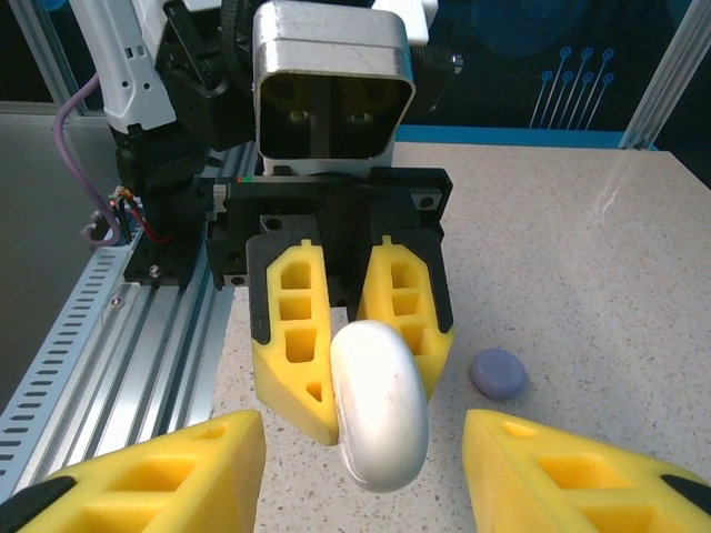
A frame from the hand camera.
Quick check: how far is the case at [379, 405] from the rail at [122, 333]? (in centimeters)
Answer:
approx 39.7 cm
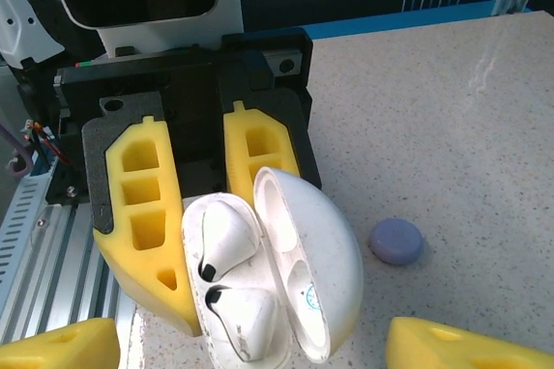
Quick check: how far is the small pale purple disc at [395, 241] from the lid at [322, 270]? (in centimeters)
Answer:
approx 30.9 cm
